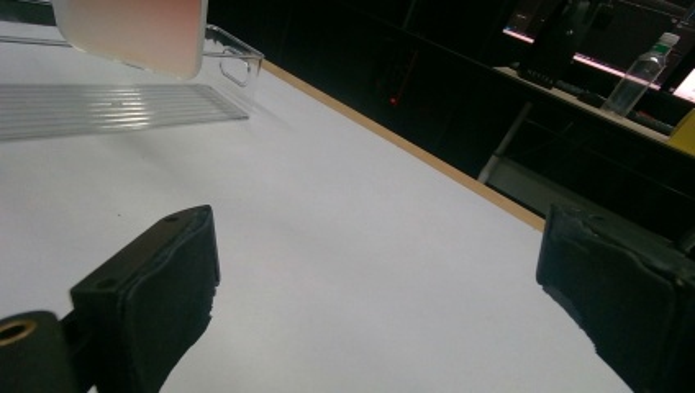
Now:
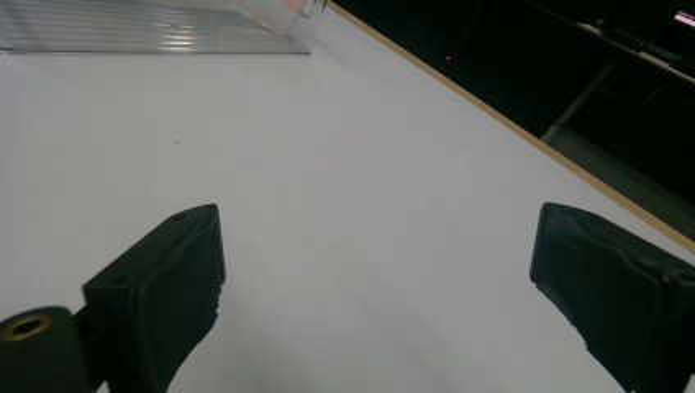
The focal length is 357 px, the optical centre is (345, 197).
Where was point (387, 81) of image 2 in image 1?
[322, 136]
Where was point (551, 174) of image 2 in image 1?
[473, 206]
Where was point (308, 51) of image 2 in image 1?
[247, 115]
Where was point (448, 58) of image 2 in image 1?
[392, 100]
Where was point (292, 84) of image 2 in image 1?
[231, 148]
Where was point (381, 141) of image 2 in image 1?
[314, 193]
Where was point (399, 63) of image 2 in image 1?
[333, 117]
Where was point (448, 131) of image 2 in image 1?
[378, 177]
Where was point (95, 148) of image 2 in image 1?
[38, 228]
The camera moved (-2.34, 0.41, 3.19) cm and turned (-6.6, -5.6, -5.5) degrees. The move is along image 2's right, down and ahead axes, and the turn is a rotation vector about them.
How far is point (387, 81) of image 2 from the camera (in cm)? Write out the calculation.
Match in image 1: (322, 136)
Lens distortion: small
Without the rotation = (322, 136) rotated by (6.6, 5.6, 5.5) degrees = (365, 92)
Parallax in x = 365 - 387 = -22 px
Pixels from centre = 365 - 345 = 20 px
Depth = (focal length * move right - pixels from centre * move ahead) / parallax = (357 * (-2.34) - 20 * 3.19) / (-22) = (-835.38 - 63.8) / (-22) = -899.18 / (-22) = 40.9 cm
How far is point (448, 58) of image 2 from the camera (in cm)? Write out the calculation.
Match in image 1: (392, 100)
Lens distortion: small
Without the rotation = (392, 100) rotated by (6.6, 5.6, 5.5) degrees = (442, 59)
Parallax in x = 442 - 448 = -6 px, too small to triangulate
Depth by eye ~ 189.7 cm
